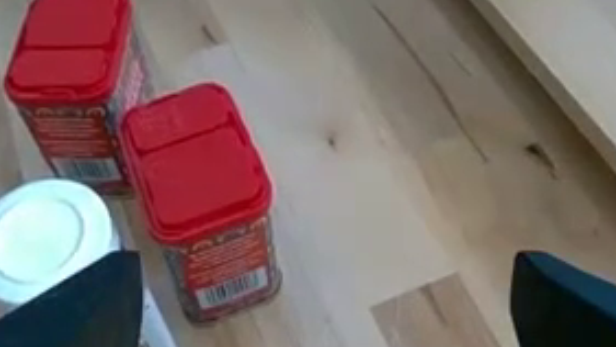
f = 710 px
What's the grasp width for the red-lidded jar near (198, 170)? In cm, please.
around 4.6 cm
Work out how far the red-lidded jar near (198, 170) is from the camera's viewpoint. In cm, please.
around 26.2 cm
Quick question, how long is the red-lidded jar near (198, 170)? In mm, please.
around 95 mm
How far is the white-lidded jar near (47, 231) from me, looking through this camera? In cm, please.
around 22.1 cm
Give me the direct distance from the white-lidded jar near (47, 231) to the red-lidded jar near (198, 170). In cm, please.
around 6.2 cm
